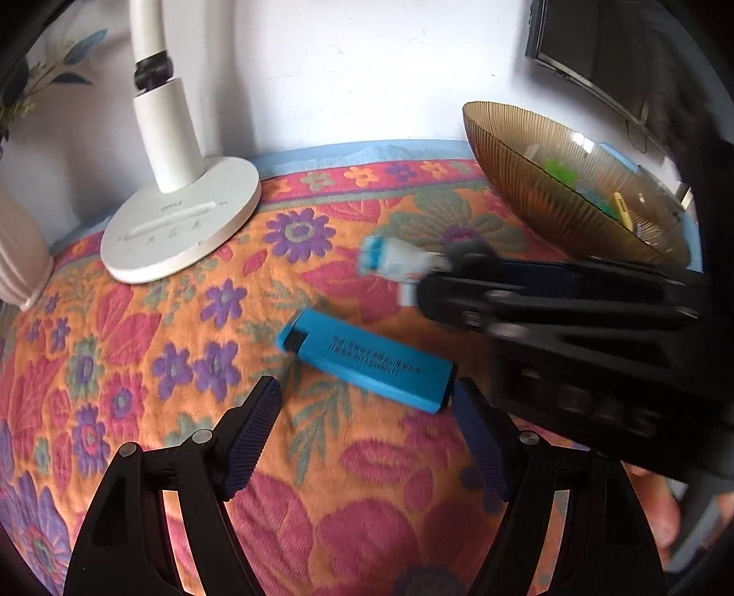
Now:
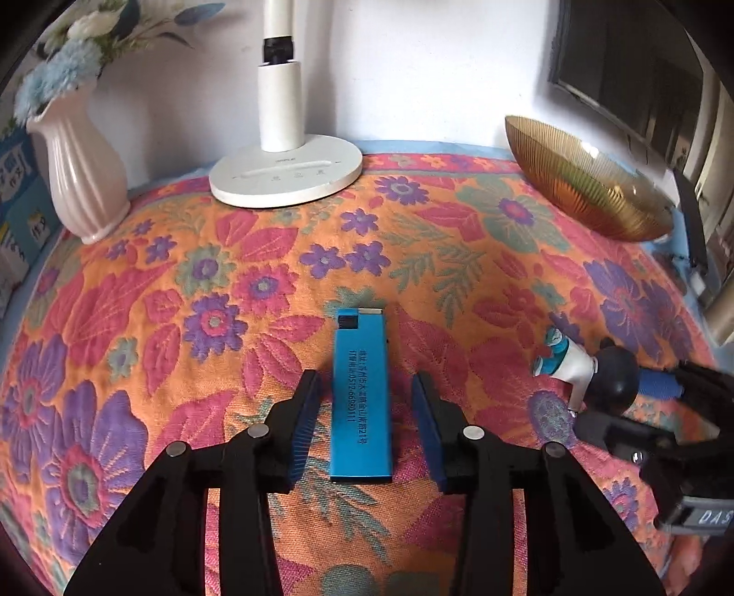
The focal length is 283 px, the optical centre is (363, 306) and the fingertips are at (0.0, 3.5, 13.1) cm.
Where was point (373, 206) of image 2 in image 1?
[247, 271]
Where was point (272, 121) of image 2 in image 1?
[159, 155]
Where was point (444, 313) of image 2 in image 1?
[297, 460]
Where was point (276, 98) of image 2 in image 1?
[157, 128]
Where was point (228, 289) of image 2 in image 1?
[98, 400]
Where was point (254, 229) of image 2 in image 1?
[126, 314]
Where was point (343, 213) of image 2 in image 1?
[209, 289]
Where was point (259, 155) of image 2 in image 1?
[150, 201]
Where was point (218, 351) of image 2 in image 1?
[93, 471]
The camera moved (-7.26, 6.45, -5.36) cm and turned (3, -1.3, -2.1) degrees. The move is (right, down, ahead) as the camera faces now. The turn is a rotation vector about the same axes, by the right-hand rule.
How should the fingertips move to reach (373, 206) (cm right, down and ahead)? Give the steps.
Same point in image 1: (247, 271)
Lens distortion: small
Without the rotation = (247, 271) rotated by (-3, 1.3, 2.1) degrees = (256, 282)
Disparity in x = 256 - 373 = -117 px
Pixels from centre = 256 - 363 = -107 px
Depth = (focal length * move right - pixels from centre * move ahead) / disparity = (283 * (-7.26) - (-107) * (-5.36)) / (-117) = (-2054.58 - 573.52) / (-117) = -2628.1 / (-117) = 22.5 cm
Right of the camera ~ 0.8 cm
Down from the camera ~ -8.3 cm
From the fingertips = (right, down, depth) - fingertips = (0.8, -8.3, 22.5) - (0.0, 3.5, 13.1) = (0.8, -11.8, 9.4) cm
Is that point where the fingertips would close? no
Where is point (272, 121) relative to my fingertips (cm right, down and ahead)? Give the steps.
Same point in image 1: (159, 155)
Lens distortion: too large to triangulate
Depth ~ 22.9 cm
Right of the camera ~ -9.1 cm
Down from the camera ~ -18.6 cm
From the fingertips = (right, down, depth) - fingertips = (-9.1, -18.6, 22.9) - (0.0, 3.5, 13.1) = (-9.1, -22.1, 9.8) cm
Is that point where the fingertips would close? no
